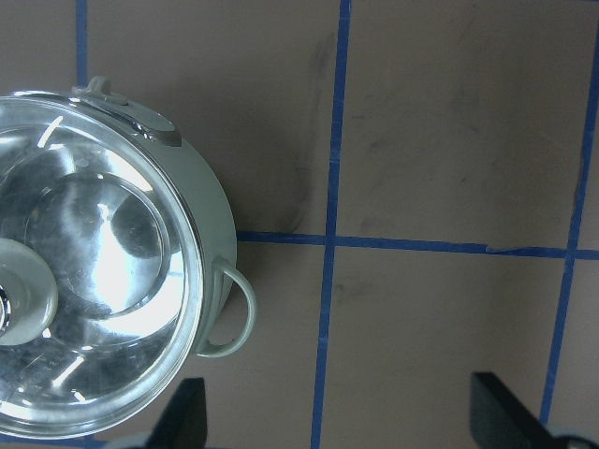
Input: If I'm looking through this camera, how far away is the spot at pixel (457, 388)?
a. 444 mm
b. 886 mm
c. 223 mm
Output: a
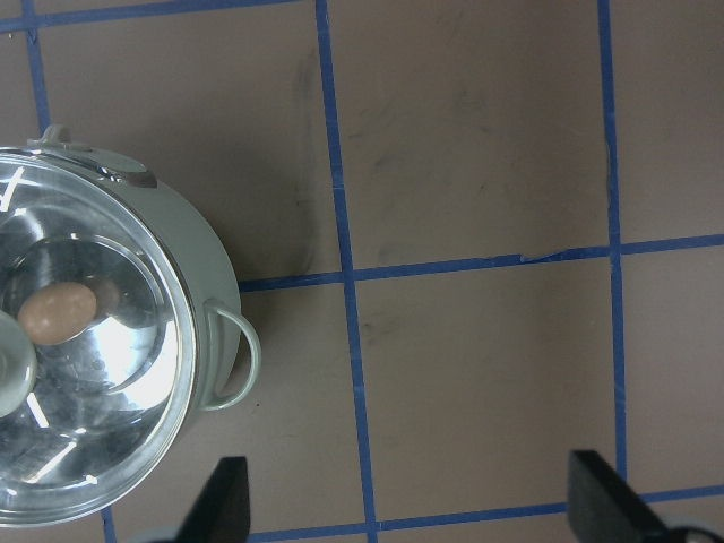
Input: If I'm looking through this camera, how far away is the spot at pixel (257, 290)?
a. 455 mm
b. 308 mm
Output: a
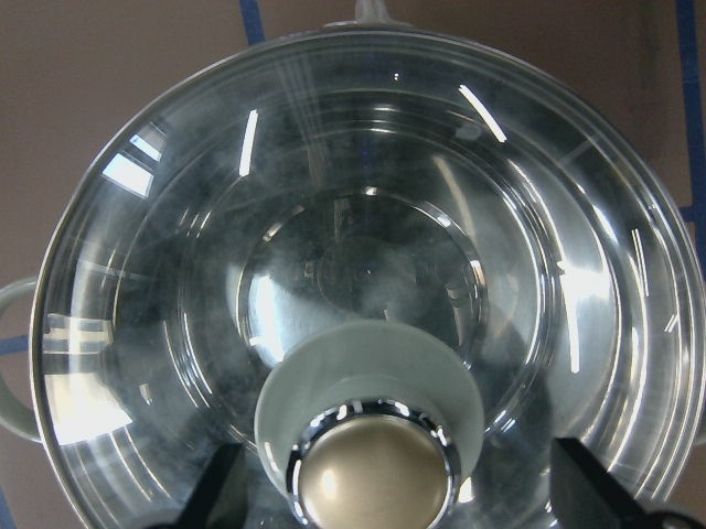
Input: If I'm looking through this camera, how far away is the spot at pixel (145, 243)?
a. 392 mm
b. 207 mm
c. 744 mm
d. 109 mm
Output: b
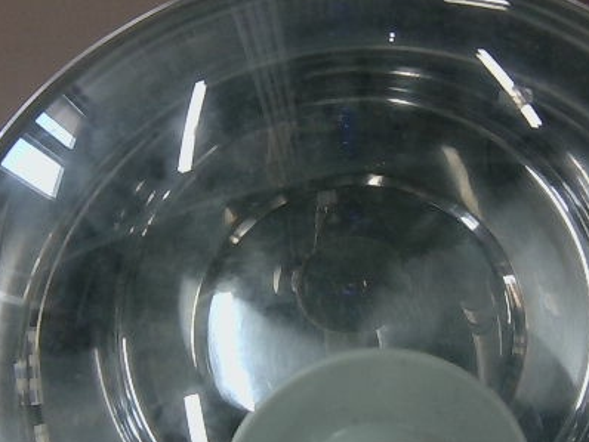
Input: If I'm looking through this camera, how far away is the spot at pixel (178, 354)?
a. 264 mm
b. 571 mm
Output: a
